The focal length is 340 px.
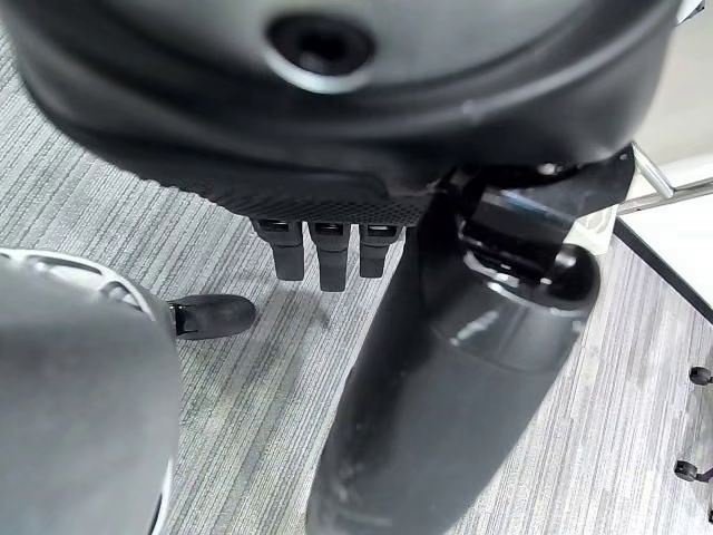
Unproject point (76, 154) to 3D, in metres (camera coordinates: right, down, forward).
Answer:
(-0.435, -0.186, 0.493)

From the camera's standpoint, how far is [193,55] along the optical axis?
48 millimetres

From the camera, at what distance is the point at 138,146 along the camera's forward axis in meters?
0.060

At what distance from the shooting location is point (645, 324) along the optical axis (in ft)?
3.541

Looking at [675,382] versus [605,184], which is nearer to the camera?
[605,184]

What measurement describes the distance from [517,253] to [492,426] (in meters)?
0.033

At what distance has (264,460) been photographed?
577 millimetres

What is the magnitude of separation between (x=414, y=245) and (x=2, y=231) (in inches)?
25.20

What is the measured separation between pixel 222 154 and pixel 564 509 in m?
1.153

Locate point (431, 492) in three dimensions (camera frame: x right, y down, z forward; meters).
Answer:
(0.013, 0.046, 0.073)

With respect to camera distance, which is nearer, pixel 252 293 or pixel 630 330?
pixel 252 293

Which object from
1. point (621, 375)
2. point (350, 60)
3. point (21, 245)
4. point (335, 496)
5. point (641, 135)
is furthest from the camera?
point (621, 375)

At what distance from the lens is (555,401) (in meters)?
0.884

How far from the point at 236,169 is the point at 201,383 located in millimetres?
571

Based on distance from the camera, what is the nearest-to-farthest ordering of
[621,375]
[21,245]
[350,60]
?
[350,60] → [21,245] → [621,375]

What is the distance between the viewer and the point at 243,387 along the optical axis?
0.569 meters

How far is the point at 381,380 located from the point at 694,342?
1.605 meters

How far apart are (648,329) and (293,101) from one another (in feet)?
4.558

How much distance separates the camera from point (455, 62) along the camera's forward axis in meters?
0.047

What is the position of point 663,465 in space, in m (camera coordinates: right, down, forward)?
(0.962, 0.609, 1.098)

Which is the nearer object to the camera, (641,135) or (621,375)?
(641,135)

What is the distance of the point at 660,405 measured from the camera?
1102 mm

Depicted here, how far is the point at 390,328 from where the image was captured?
0.071m
